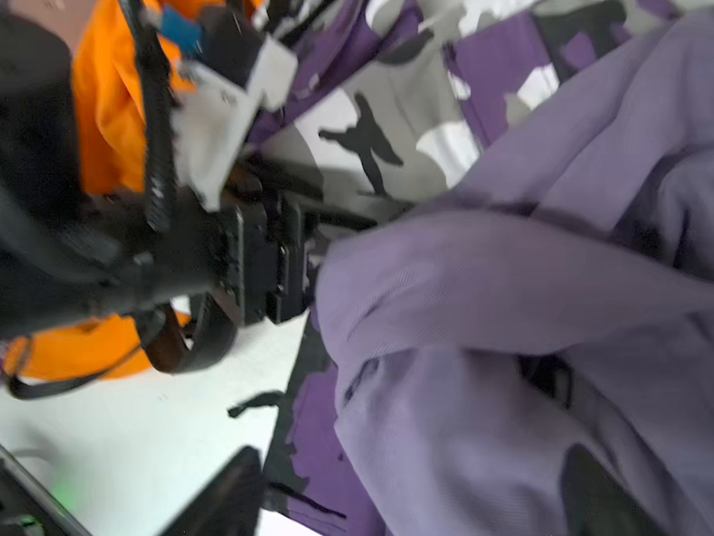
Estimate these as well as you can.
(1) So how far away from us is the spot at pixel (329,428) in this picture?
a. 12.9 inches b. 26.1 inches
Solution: a
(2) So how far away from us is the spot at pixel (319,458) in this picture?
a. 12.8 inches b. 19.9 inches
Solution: a
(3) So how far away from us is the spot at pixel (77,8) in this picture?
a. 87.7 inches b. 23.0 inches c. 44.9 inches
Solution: b
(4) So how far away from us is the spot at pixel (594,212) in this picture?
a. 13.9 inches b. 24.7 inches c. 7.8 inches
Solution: c
